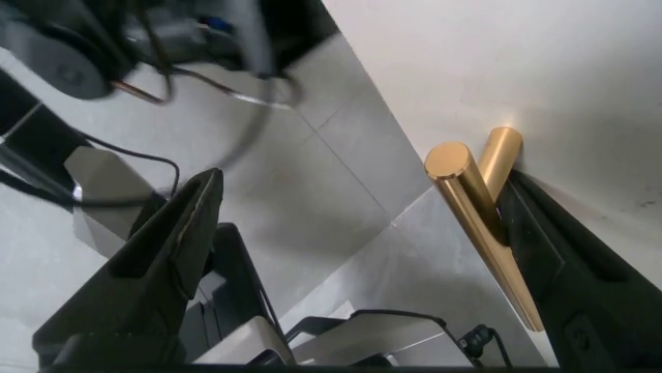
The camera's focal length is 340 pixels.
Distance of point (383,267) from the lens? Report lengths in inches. 33.3 in
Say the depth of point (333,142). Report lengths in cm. 72.1 cm
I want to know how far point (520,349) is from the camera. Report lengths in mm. 578 mm
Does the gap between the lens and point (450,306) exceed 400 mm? yes
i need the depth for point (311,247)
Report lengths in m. 0.892 m
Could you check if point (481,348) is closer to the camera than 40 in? yes
